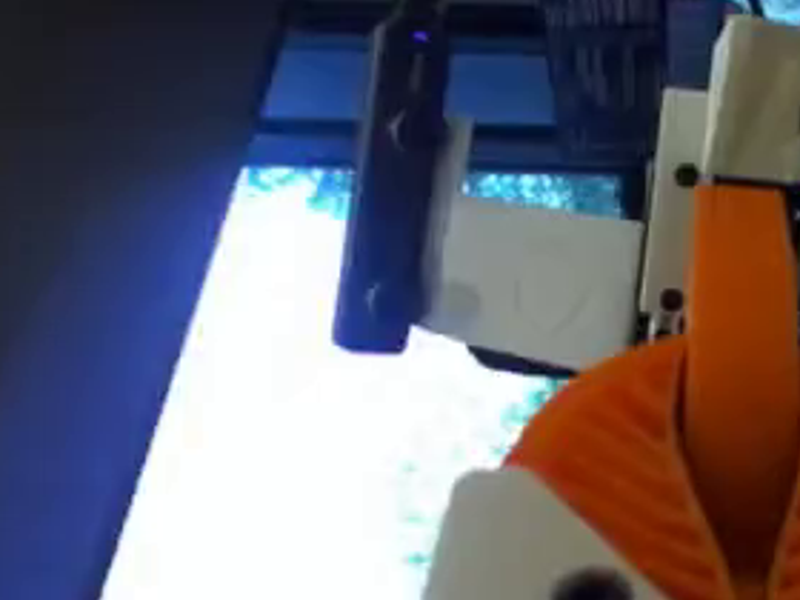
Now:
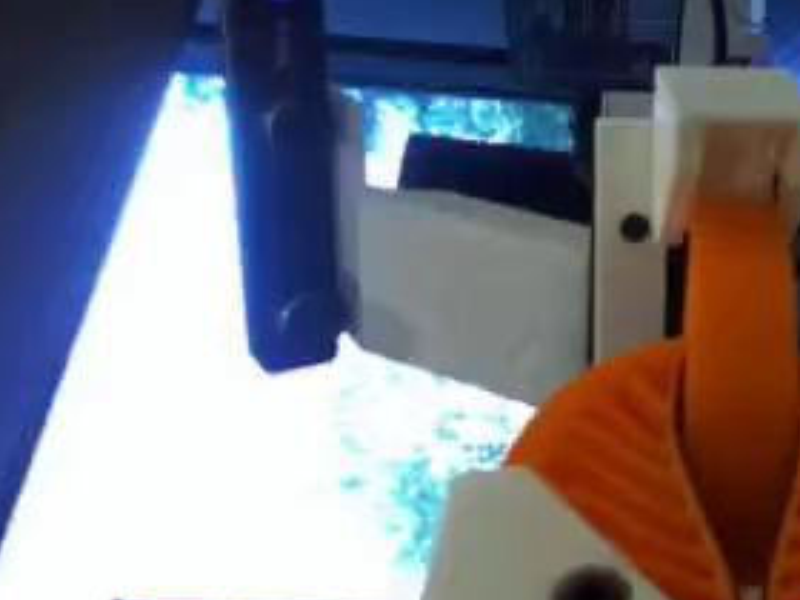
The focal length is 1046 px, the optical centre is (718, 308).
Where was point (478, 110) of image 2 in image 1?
[527, 184]
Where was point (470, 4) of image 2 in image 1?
[517, 85]
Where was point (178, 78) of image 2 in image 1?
[245, 171]
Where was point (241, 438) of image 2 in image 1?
[314, 512]
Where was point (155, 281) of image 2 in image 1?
[230, 364]
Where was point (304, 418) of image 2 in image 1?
[373, 490]
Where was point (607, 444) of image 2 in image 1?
on the gripper
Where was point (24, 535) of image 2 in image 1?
out of view
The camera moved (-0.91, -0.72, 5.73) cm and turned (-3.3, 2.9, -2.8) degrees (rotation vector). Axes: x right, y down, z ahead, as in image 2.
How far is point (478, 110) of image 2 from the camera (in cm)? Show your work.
Match in image 1: (527, 184)
Lens distortion: small
Corrected for the turn = (527, 184) rotated by (3.3, -2.9, 2.8) degrees = (478, 110)
Disparity in x = 478 - 478 = 0 px, too small to triangulate
Depth by eye ≈ 330.6 cm
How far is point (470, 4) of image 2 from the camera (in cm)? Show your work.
Match in image 1: (517, 85)
Lens distortion: small
Corrected for the turn = (517, 85) rotated by (3.3, -2.9, 2.8) degrees = (471, 7)
Disparity in y = 7 - 4 = 3 px, too small to triangulate
Depth by eye ≈ 339.3 cm
